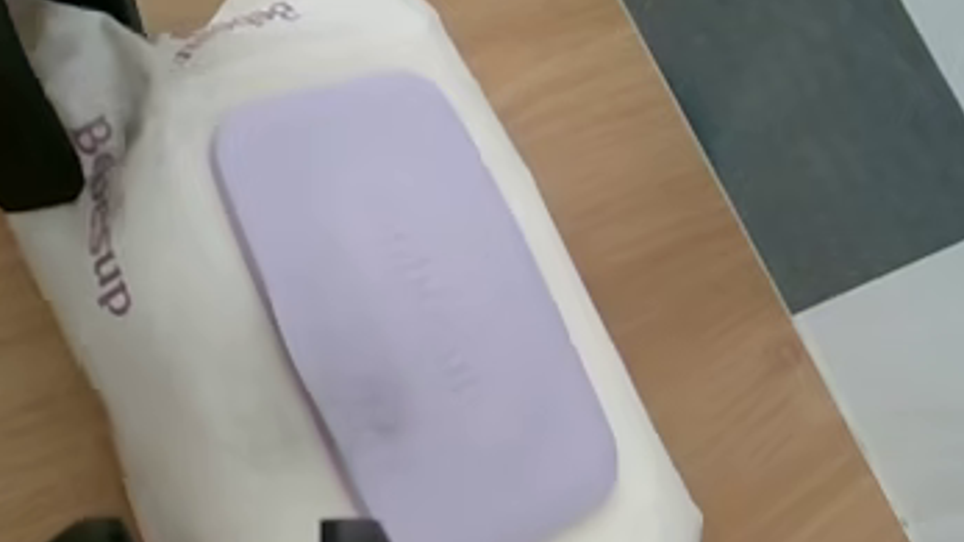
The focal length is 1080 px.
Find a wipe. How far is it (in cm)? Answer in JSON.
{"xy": [276, 409], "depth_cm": 22.0}
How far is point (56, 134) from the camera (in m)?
0.23
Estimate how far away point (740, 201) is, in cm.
39.0
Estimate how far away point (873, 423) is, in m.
0.37
